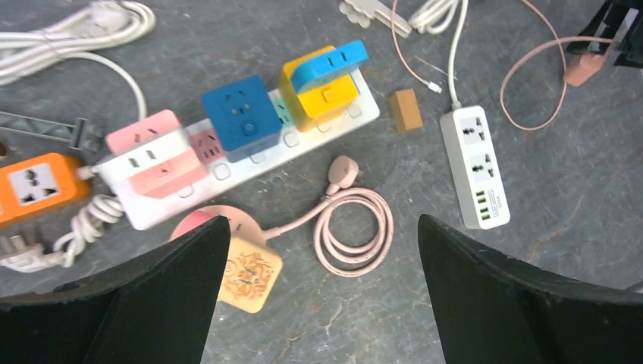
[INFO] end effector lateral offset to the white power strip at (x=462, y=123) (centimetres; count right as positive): 17.9
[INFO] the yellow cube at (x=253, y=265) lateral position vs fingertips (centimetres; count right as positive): -6.3
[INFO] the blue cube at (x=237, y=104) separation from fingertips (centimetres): 19.5
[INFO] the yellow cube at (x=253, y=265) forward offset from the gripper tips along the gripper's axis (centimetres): 5.0
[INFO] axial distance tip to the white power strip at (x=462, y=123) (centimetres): 24.4
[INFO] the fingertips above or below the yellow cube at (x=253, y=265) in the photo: above
